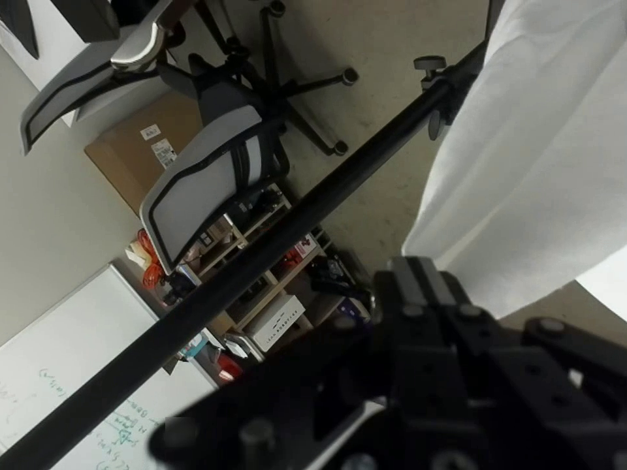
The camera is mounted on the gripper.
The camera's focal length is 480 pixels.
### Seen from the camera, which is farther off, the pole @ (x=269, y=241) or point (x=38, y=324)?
Point (x=38, y=324).

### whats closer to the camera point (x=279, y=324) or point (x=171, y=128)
Point (x=171, y=128).

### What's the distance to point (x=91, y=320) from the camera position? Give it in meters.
About 2.26 m.

